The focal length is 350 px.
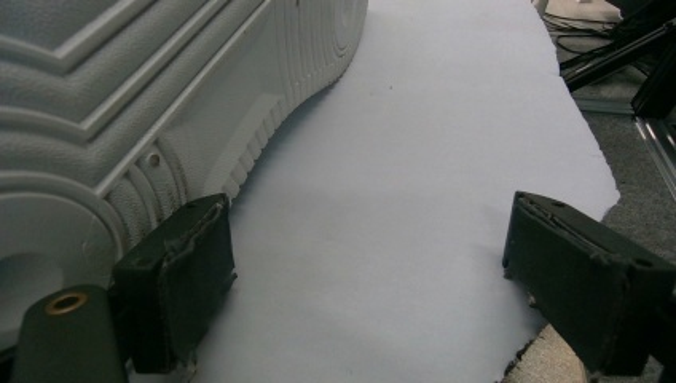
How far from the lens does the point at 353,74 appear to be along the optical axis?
0.177m

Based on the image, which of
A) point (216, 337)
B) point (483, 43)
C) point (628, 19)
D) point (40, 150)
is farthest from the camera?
point (628, 19)

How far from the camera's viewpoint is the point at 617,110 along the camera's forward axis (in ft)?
3.780

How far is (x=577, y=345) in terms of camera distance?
2.63 inches

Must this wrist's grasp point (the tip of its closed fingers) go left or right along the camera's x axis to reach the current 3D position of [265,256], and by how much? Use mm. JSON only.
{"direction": "left", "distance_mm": 31}

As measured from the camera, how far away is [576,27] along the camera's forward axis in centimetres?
140.9

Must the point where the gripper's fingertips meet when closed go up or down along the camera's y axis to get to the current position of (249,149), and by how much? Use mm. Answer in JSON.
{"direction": "up", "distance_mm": 20}

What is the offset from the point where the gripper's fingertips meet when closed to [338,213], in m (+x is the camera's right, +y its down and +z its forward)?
(-0.008, 0.001, 0.005)

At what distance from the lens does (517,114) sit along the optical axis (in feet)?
0.487

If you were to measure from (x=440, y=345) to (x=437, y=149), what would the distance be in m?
0.075

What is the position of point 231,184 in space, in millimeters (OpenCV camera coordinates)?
(-32, -2, 106)

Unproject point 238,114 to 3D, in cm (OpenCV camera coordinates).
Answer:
(-2.9, -2.3, 10.3)

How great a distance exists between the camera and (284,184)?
0.128 m

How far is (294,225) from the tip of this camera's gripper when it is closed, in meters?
0.024

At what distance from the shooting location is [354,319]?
0.306 feet

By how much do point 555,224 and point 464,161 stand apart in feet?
0.196

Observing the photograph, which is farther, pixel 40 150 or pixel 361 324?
pixel 361 324

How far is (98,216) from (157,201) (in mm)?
13

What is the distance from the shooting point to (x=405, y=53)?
0.619 feet

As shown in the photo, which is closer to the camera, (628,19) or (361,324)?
(361,324)

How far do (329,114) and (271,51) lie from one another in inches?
1.93

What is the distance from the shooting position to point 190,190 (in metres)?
0.084

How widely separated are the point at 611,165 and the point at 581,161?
1121mm

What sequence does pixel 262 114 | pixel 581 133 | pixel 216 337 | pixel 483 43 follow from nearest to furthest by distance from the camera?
pixel 216 337
pixel 262 114
pixel 581 133
pixel 483 43

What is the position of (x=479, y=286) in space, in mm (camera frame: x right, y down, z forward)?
(40, 27, 98)

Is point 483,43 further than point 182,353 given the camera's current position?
Yes

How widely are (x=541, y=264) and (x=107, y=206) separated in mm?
91
